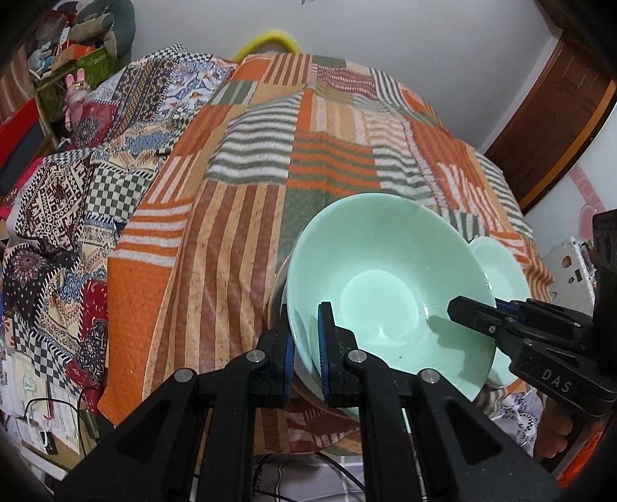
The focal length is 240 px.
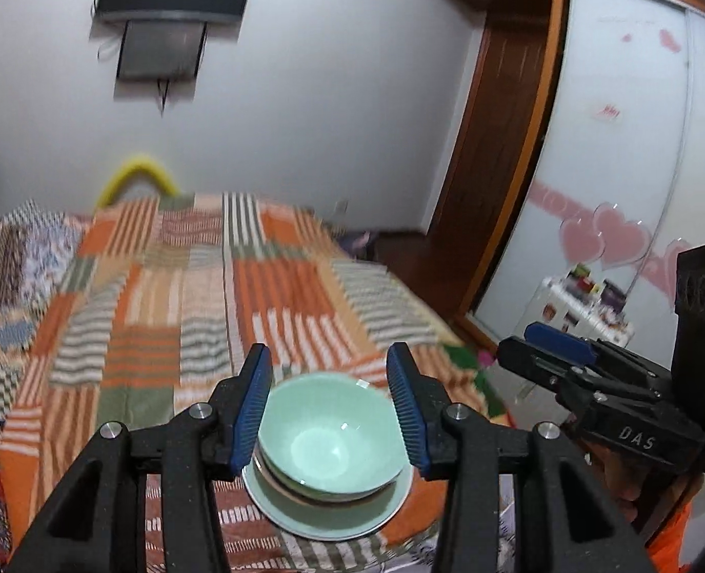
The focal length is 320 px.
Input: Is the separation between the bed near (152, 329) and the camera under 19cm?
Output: no
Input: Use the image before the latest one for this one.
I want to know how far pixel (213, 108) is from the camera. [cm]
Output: Relative to the camera, pixel (213, 108) sits at a depth of 40.9cm.
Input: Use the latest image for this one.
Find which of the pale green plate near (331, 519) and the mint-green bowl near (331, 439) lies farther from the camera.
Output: Depth comparison of the pale green plate near (331, 519) and the mint-green bowl near (331, 439): the farther is the mint-green bowl.
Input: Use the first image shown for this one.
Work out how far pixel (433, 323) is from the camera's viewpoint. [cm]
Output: The image puts pixel (433, 323) at a depth of 15.7cm.
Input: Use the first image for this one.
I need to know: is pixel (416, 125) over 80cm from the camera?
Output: no
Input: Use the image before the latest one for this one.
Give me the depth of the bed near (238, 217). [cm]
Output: From the lens, the bed near (238, 217) is about 22.7cm away.
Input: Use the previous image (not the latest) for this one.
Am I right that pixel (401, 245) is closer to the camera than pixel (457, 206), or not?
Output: yes
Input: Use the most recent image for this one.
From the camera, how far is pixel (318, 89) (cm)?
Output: Looking through the camera, pixel (318, 89) is about 150.5cm away.
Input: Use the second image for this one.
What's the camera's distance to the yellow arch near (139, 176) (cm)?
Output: The yellow arch near (139, 176) lies at roughly 122.8cm from the camera.
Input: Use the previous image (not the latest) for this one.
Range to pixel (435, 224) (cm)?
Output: The depth of pixel (435, 224) is 15.7cm.
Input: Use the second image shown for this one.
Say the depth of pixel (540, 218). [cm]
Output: The image puts pixel (540, 218) at a depth of 120.6cm.
